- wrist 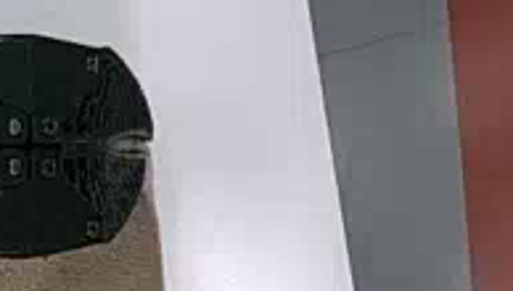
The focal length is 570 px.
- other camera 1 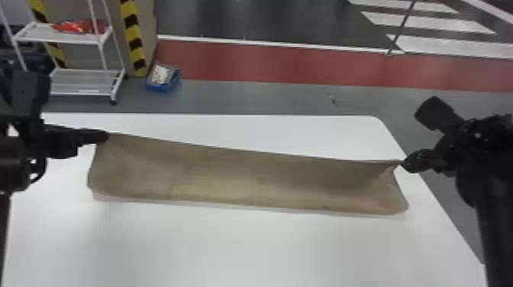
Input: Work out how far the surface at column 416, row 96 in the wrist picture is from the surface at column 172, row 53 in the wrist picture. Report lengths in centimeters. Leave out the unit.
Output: 166.3
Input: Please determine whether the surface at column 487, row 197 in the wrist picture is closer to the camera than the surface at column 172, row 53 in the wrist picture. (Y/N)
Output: N.
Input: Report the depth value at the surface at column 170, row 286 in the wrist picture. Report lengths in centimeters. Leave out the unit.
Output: 32.3
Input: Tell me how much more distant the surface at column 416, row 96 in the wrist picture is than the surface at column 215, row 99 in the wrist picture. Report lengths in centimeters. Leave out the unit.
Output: 153.5
